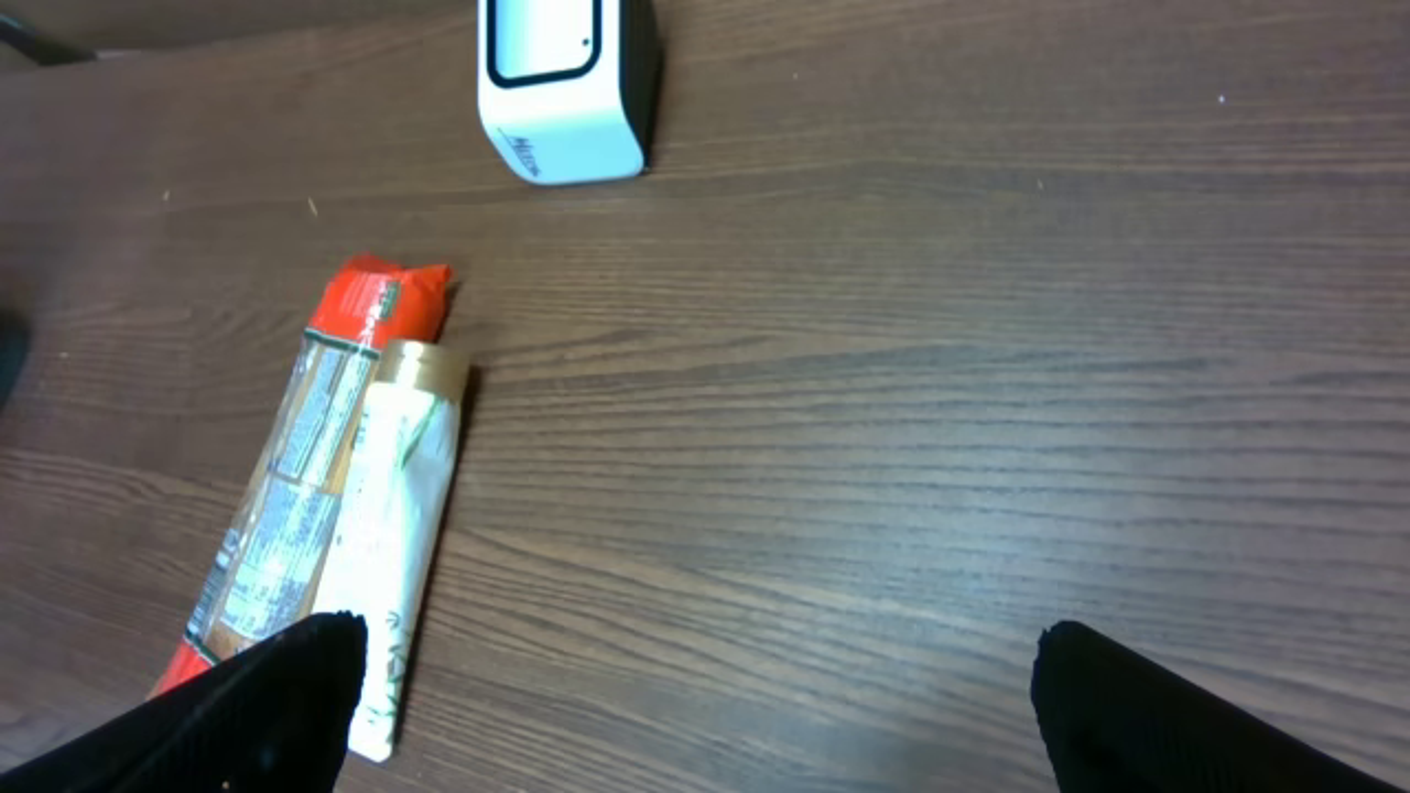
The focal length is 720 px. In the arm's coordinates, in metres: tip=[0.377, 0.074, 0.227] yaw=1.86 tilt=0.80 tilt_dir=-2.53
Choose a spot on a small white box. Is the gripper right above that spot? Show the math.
Small white box: pixel (569, 51)
Where the gripper would land: (867, 638)
Gap right in the picture: about -0.131 m
Gap up in the picture: about 0.297 m
Picture right, in the arm's axes = (cos(yaw), sin(yaw)) = (cos(1.86), sin(1.86)) = (-0.285, 0.958)
Picture up, in the arm's axes = (-sin(yaw), cos(yaw)) = (-0.958, -0.285)
Move = gap right * picture right + gap up * picture up = -0.131 * (-0.285, 0.958) + 0.297 * (-0.958, -0.285) = (-0.247, -0.210) m
Target = tip + move = (0.377, 0.074) + (-0.247, -0.210) = (0.130, -0.136) m
Length of the move = sqrt((-0.247)^2 + (-0.210)^2) = 0.324 m
Lined up (within 0.02 m)? 0.324 >= 0.02, so no
